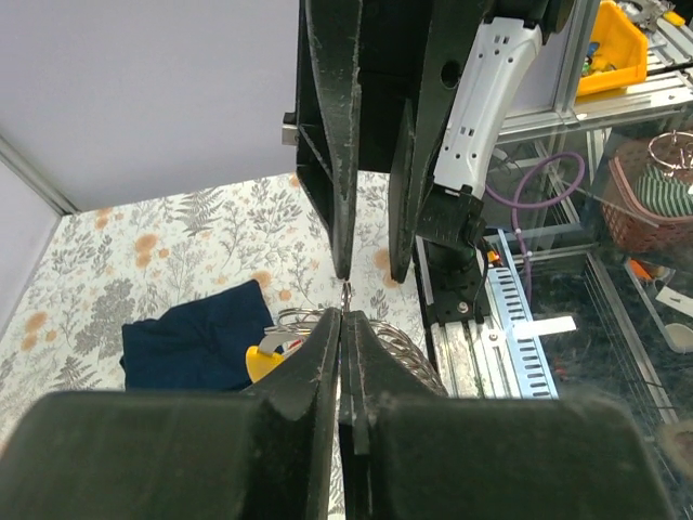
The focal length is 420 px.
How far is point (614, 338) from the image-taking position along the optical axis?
0.50 metres

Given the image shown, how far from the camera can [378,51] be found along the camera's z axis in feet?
0.56

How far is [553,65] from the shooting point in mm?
699

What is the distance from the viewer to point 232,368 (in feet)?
1.82

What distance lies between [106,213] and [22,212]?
15.0 cm

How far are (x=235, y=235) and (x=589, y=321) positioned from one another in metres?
0.56

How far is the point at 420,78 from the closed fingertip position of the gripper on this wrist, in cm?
9.2

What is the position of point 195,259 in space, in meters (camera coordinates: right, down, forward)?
(-0.264, -0.011, 0.722)

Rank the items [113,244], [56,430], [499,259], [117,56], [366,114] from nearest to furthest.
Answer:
[56,430]
[366,114]
[499,259]
[117,56]
[113,244]

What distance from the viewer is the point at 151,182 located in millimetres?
876

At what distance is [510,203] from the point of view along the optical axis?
2.111 feet

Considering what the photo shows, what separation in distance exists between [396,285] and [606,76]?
0.54 meters

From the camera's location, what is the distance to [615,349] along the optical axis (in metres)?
0.50

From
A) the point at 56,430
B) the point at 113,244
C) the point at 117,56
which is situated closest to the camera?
the point at 56,430

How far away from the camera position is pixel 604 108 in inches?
29.06

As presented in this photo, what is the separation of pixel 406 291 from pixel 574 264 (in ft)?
0.76

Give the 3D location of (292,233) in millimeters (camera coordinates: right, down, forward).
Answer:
(-95, -54, 712)

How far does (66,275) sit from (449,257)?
2.249ft

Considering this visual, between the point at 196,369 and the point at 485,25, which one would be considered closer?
the point at 485,25

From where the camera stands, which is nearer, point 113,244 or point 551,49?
point 551,49

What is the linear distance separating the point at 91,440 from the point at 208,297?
0.61 metres

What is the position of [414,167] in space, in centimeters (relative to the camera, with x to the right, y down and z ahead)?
(2.4, -3.6, 15.5)

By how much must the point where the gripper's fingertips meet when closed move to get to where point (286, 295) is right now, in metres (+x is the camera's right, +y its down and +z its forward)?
(-0.091, 0.026, 0.490)

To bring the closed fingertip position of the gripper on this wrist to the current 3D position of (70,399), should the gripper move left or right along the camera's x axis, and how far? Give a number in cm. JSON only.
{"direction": "left", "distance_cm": 1.8}

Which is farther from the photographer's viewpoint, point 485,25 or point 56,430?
point 485,25

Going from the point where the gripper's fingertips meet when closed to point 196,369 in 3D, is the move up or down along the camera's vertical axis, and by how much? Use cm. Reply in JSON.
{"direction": "down", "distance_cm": 12.1}

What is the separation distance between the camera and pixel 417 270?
620 mm
